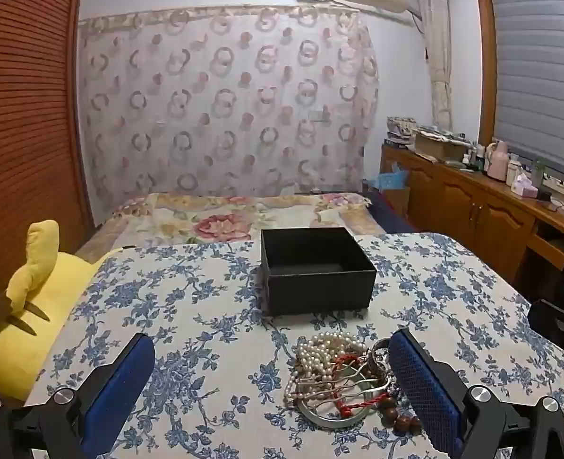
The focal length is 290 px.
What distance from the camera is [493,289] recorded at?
38.2 cm

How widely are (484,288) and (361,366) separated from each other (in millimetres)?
294

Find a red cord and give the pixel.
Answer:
(347, 396)

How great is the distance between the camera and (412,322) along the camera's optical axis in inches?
12.70

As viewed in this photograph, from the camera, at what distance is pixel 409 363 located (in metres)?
0.086

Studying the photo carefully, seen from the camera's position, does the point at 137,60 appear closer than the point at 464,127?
Yes

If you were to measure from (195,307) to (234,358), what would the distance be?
9.9cm

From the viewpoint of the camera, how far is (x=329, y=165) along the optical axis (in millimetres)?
2311

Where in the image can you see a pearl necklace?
(321,355)

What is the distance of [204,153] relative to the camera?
2095mm

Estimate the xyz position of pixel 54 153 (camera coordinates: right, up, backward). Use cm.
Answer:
(-88.8, 32.1, -85.6)

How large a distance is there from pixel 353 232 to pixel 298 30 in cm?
166.2

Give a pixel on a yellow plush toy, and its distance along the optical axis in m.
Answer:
(36,309), 0.416 m

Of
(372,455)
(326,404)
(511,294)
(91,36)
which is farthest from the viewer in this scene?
(91,36)

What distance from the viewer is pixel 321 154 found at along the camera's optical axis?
2.263m

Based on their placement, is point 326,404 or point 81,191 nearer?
point 326,404

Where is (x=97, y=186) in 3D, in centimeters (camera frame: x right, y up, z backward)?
(-148.5, 37.4, -199.2)

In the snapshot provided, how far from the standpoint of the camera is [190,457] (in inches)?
6.54

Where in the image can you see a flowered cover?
(235,218)

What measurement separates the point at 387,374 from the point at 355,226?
1.090 m

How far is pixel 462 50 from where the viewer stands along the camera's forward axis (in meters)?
1.623
